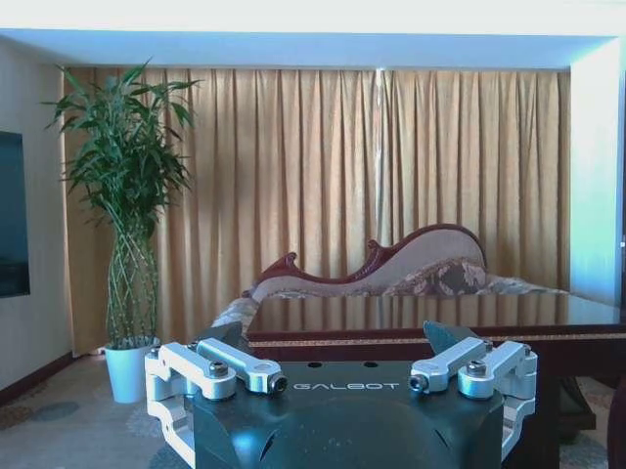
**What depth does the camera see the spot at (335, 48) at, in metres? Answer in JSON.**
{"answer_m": 2.59}

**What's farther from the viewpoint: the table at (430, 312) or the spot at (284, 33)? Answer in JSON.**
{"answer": "spot at (284, 33)"}

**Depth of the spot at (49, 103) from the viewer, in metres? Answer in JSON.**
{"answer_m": 2.62}

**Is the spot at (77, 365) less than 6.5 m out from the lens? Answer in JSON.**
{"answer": true}

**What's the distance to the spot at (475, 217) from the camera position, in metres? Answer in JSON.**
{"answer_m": 3.23}

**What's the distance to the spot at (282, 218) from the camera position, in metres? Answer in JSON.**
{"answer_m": 3.16}

